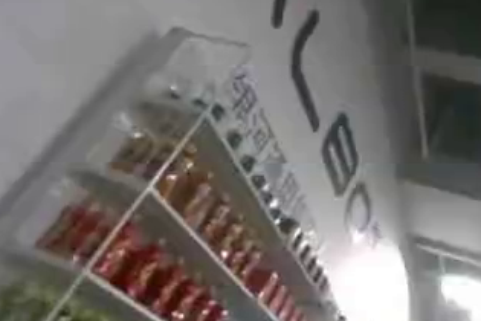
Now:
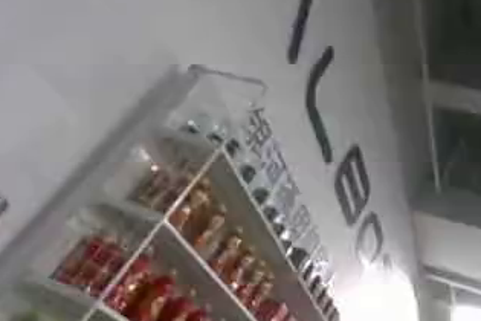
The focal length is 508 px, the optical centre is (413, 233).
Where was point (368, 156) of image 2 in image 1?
[355, 123]
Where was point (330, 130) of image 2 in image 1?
[316, 96]
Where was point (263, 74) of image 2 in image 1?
[247, 37]
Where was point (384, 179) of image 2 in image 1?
[371, 147]
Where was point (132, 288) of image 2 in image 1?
[119, 256]
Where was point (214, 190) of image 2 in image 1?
[200, 157]
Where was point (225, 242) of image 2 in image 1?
[212, 210]
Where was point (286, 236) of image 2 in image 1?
[274, 204]
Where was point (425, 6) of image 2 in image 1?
out of view
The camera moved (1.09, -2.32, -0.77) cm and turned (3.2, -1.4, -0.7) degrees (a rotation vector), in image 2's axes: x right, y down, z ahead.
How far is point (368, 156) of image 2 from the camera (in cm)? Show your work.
In image 1: (355, 123)
Lens distortion: small
Corrected for the turn = (355, 123) rotated by (-3.2, 1.4, 0.7) degrees = (369, 152)
Shift in y = 152 - 156 = -4 px, too small to triangulate
Depth ~ 386.3 cm
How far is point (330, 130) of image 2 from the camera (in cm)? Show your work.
In image 1: (316, 96)
Lens distortion: small
Corrected for the turn = (316, 96) rotated by (-3.2, 1.4, 0.7) degrees = (331, 125)
Shift in y = 125 - 130 = -5 px, too small to triangulate
Depth ~ 321.1 cm
